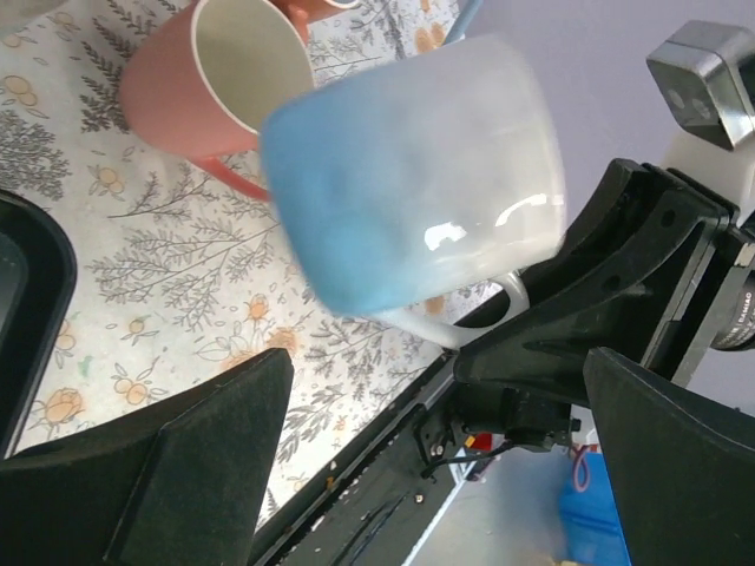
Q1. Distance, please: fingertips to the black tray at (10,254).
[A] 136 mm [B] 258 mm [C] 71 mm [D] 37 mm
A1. B

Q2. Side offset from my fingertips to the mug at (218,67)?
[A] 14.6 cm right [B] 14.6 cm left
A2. B

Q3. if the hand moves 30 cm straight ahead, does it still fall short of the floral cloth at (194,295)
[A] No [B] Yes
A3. A

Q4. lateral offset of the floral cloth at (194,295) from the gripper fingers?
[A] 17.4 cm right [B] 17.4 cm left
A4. B

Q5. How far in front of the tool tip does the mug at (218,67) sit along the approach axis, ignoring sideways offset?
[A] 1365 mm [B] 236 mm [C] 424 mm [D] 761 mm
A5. B

